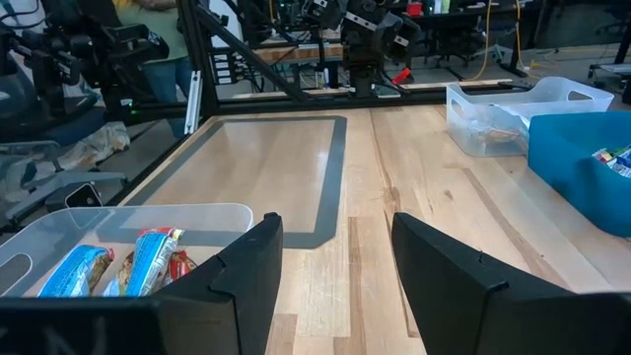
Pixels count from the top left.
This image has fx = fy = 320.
how far left or right do the fingers have to go to be in line with the teal bin located at 593,193

285 mm to the right.

How far ahead of the fingertips, in the direction they point, is the teal bin located at 593,193?

~213 mm.

